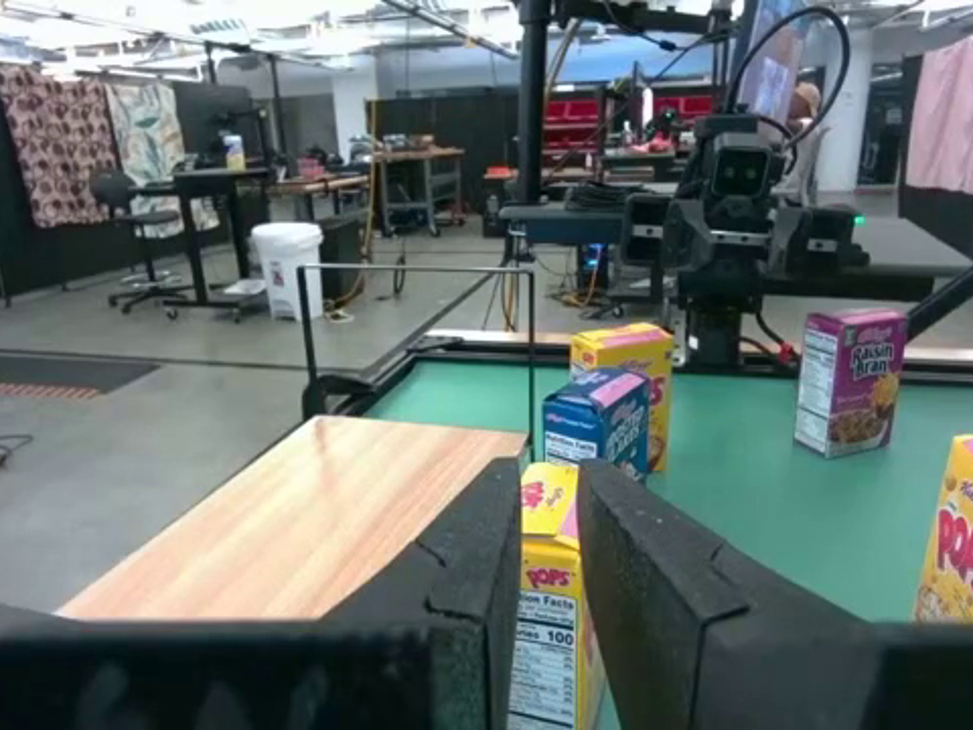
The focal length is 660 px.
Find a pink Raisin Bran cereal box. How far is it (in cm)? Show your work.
Position in the image: (852, 361)
Edges: (841, 454), (857, 311)
Span in the image = √((857 - 841)² + (454 - 311)²) = 144 px
Actual span ≈ 12.4 cm
Depth = focal length × actual span / span in the image = 660 × 12.4 / 144 = 56.8 cm
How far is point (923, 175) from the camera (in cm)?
488.2
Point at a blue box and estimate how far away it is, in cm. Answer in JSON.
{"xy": [594, 412], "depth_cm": 38.3}
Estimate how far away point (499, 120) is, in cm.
519.0
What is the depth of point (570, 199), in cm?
122.7
